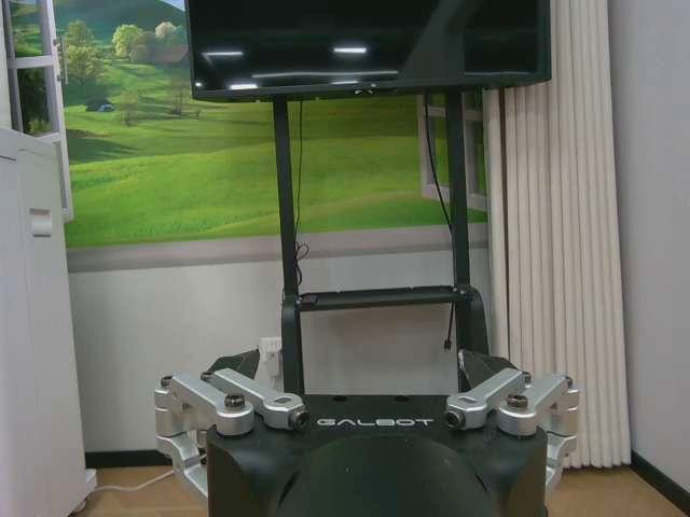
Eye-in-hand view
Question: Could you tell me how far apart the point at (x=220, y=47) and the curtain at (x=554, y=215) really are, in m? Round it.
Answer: 1.03

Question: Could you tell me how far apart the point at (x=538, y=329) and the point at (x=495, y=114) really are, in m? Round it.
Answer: 0.64

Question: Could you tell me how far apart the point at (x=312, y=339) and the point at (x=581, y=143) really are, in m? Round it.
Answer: 1.01

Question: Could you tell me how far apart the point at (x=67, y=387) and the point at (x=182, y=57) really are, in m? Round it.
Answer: 1.05

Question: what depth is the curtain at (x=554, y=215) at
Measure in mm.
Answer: 1209

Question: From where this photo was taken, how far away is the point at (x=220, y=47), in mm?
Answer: 1088

